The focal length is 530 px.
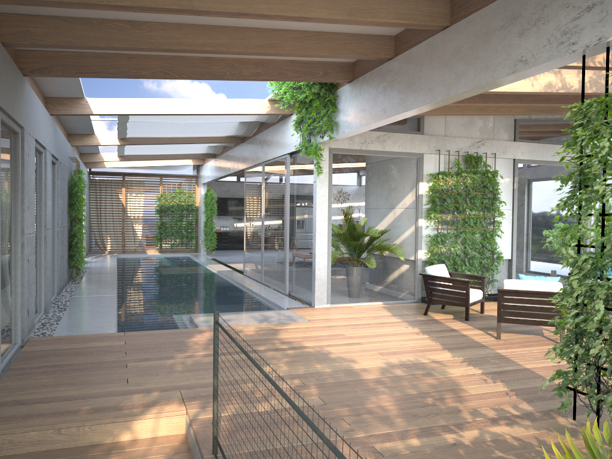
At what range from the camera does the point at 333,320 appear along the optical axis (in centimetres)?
774

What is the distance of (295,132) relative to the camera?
9.74m

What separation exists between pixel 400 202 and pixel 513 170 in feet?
8.21

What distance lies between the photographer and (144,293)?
419 inches

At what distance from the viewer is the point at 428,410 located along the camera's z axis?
4151 mm

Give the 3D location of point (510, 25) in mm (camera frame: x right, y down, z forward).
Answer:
(1706, -1696, 4418)

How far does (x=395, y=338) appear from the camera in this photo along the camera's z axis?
661 centimetres

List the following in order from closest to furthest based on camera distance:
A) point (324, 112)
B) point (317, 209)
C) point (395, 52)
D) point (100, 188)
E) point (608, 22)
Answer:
point (608, 22)
point (395, 52)
point (324, 112)
point (317, 209)
point (100, 188)

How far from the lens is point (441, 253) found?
368 inches

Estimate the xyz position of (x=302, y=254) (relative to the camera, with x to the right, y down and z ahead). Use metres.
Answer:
(-0.06, 0.46, 9.64)

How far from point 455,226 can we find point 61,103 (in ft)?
23.0

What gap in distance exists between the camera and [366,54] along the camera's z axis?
6191mm

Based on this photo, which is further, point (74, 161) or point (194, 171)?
point (194, 171)

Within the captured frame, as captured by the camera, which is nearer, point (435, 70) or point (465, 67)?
point (465, 67)

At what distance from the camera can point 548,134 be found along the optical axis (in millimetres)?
10371

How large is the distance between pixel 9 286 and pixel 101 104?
4162 mm

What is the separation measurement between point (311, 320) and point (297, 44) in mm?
3817

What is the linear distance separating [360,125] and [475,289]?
324cm

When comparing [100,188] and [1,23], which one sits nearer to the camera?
[1,23]

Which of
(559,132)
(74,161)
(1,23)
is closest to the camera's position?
(1,23)

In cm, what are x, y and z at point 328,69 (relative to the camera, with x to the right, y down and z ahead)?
(31, -221, 730)

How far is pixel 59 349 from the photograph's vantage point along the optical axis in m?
5.87

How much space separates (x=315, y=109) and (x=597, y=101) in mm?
5062
